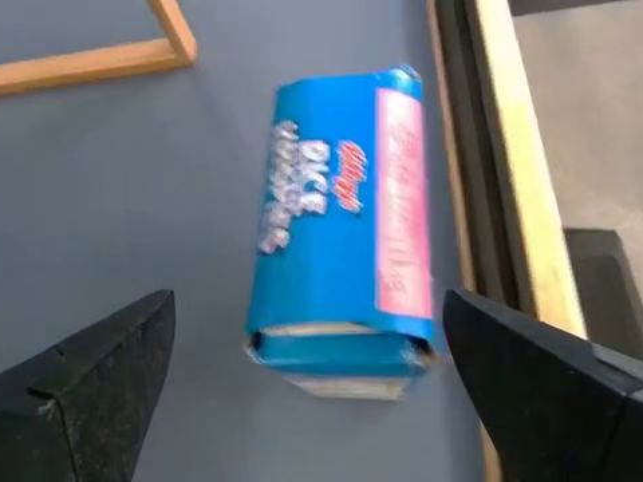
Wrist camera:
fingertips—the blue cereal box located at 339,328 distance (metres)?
0.022 meters.

